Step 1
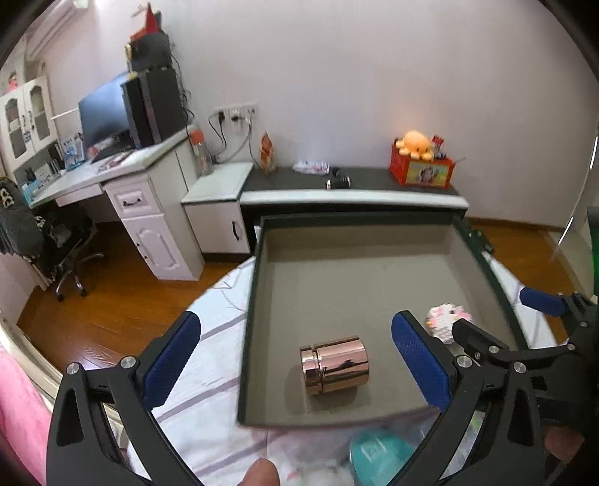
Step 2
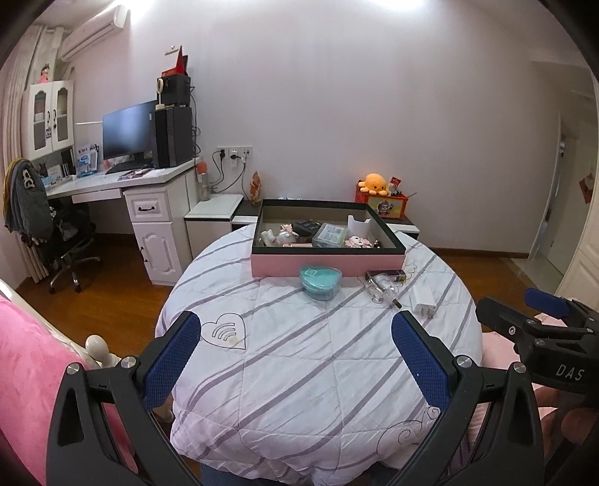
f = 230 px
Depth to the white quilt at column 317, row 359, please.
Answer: 26.1 centimetres
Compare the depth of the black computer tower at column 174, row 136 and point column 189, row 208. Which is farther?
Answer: Point column 189, row 208
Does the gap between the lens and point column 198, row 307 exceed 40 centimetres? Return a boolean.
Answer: False
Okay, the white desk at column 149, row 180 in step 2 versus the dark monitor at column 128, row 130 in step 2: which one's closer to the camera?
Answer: The white desk
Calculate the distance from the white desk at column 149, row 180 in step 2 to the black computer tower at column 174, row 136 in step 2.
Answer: 31.1 centimetres
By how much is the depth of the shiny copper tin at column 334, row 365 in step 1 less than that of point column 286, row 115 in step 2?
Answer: 118.4 centimetres
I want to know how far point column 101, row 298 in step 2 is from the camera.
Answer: 116.0 centimetres
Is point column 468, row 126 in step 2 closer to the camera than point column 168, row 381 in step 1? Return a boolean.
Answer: False
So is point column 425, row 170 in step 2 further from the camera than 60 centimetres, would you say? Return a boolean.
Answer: True
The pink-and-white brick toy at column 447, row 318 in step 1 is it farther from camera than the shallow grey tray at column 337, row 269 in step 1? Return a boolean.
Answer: False
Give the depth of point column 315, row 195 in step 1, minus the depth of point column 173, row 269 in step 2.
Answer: -27.3 centimetres
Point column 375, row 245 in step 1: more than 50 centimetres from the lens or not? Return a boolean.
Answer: False
